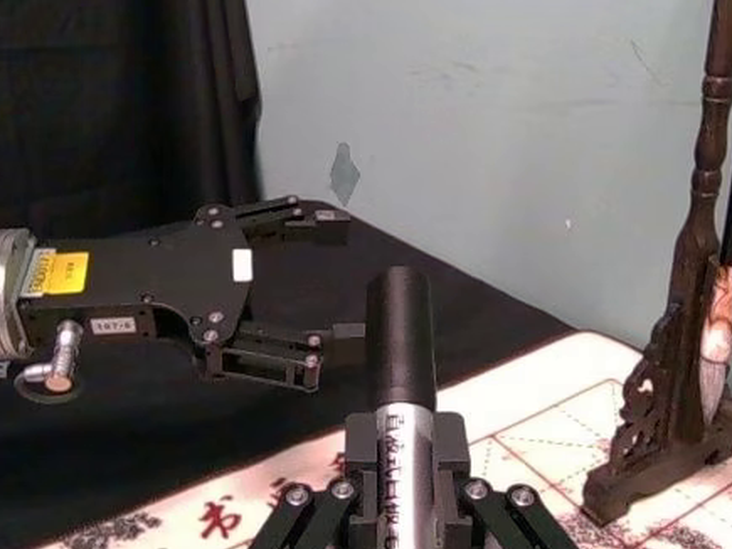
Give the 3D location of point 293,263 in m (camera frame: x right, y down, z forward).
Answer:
(-0.070, -0.011, 0.643)

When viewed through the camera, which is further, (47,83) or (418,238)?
(47,83)

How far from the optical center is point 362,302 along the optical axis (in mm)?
559

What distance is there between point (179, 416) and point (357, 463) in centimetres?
29.5

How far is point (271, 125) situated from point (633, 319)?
22.97 inches

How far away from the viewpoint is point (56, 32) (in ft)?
2.568

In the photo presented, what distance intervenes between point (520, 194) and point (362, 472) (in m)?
0.407

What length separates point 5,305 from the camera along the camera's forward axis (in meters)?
0.270

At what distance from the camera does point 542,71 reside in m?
0.474

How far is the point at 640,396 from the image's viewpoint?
0.311m

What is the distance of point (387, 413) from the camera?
16.3 centimetres

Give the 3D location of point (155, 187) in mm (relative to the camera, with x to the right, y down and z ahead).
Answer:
(-291, -121, 915)

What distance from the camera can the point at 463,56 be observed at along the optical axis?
1.777 ft

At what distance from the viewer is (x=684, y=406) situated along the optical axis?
1.038 ft

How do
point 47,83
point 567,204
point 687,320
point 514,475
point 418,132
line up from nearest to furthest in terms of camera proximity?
point 687,320, point 514,475, point 567,204, point 418,132, point 47,83

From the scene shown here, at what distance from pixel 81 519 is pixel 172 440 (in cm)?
6.7

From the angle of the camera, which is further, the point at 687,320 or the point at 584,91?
the point at 584,91

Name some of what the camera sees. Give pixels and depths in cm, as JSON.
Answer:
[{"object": "marker", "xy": [397, 325], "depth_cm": 17.5}]
